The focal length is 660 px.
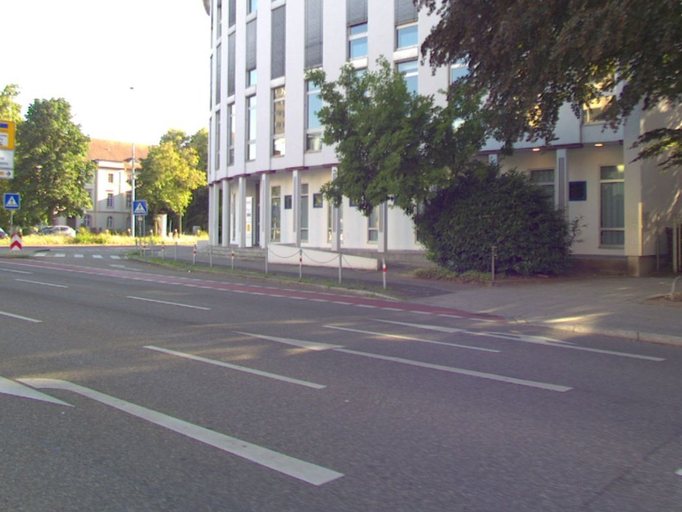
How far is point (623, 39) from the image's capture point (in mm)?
9391

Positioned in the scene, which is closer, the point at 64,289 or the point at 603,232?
the point at 64,289

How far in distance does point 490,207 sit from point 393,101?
3.94 meters

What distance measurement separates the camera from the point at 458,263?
63.6 feet

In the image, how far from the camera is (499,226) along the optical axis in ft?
60.0

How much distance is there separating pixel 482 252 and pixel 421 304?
22.3ft

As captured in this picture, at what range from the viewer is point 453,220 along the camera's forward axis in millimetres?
19202

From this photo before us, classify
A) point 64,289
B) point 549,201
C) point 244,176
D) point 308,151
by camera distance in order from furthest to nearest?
point 244,176, point 308,151, point 549,201, point 64,289

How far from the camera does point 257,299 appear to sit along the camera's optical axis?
45.7 feet

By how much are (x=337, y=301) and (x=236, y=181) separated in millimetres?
25383

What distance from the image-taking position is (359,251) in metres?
26.7

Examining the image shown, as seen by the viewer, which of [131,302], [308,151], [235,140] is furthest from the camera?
[235,140]

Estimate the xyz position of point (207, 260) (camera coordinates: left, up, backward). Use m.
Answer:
(6.04, -0.22, -29.67)

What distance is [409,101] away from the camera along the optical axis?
17919mm

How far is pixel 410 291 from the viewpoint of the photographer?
16.8 m

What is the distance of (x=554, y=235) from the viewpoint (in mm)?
18941

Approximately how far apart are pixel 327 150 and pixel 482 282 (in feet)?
37.4

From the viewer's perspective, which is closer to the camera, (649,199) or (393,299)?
(393,299)

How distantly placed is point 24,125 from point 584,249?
6996 centimetres

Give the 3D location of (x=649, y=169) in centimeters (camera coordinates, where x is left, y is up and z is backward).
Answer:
(-912, 250, -1971)

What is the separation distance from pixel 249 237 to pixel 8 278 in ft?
49.9

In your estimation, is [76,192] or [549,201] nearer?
[549,201]

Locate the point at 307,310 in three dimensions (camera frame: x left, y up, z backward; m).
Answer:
(0.63, -0.96, -12.19)
